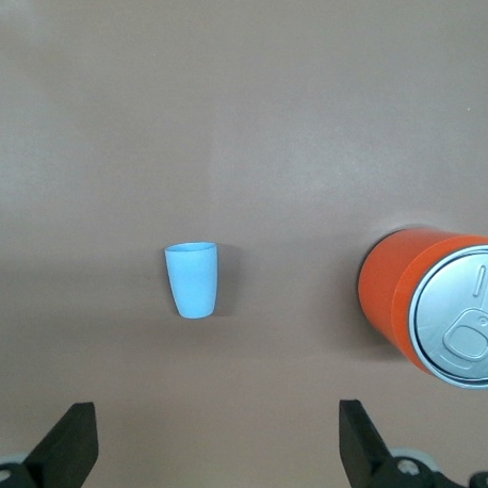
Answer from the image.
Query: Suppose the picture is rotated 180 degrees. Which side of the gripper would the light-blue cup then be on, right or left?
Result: right
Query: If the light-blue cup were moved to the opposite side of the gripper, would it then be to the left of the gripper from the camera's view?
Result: no
